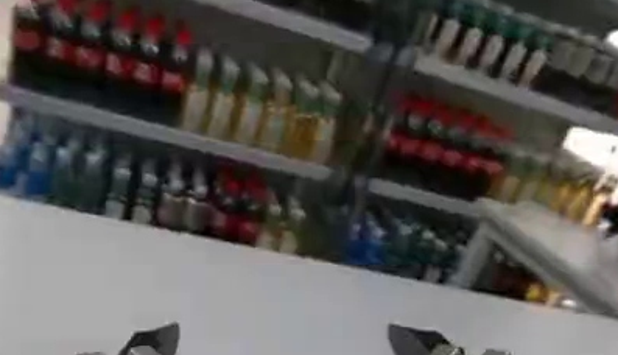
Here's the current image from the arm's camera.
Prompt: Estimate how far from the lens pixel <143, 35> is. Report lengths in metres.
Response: approximately 1.267 m

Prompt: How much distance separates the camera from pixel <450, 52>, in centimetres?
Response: approximately 152.8 cm

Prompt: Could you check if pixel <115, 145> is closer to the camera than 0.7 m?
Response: no

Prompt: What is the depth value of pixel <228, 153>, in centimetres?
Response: approximately 136.1 cm

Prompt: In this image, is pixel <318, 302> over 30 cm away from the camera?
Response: yes

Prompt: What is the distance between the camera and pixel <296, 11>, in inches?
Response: approximately 54.0 in

